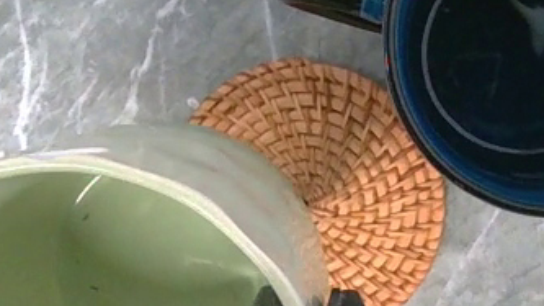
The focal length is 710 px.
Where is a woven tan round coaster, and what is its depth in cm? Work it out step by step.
Pixel: (299, 107)
Edges: (255, 67), (429, 269)
Apparent size = sqrt((429 - 255)^2 + (269 - 67)^2) = 267 px
True size ≈ 10.0 cm
Depth = focal length * true size / apparent size = 710 * 10.0 / 267 = 26.6 cm
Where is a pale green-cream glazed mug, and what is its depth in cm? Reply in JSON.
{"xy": [54, 283], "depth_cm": 18.9}
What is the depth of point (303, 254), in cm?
14.3
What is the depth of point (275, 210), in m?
0.15
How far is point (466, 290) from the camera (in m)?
0.28
